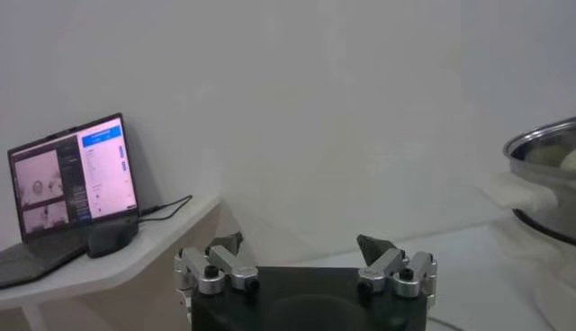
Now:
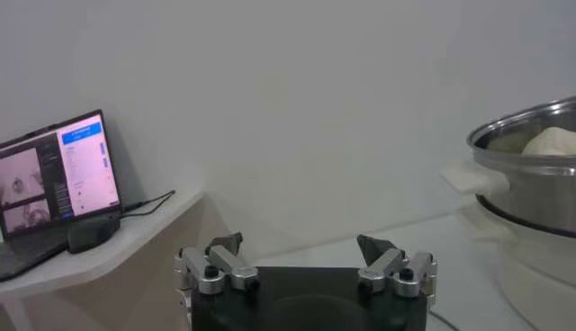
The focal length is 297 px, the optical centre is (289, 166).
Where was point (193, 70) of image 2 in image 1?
[213, 75]
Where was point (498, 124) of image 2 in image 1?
[535, 135]
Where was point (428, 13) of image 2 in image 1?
[456, 20]
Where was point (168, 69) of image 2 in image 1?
[189, 74]
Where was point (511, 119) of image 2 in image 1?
[549, 129]
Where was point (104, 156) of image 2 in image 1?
[123, 159]
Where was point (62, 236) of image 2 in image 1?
[81, 239]
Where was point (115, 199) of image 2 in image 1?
[133, 202]
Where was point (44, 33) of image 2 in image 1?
[68, 37]
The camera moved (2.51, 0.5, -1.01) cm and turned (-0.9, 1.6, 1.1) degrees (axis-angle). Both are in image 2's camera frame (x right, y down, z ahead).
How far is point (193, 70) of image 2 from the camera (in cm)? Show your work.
Match in image 1: (213, 75)
Lens distortion: small
Without the rotation = (213, 75) rotated by (0.9, -1.6, -1.1) degrees = (202, 71)
Parallax in x = 202 - 193 = 9 px, too small to triangulate
Depth: about 66.5 cm
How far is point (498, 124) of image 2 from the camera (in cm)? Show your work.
Match in image 1: (535, 135)
Lens distortion: small
Without the rotation = (535, 135) rotated by (0.9, -1.6, -1.1) degrees = (521, 126)
Parallax in x = 521 - 498 = 23 px
Pixels from centre = 521 - 289 = 232 px
Depth = (focal length * move right - pixels from centre * move ahead) / parallax = (297 * 2.51 - 232 * (-1.01)) / 23 = (745.47 - (-234.32)) / 23 = 979.79 / 23 = 42.6 cm
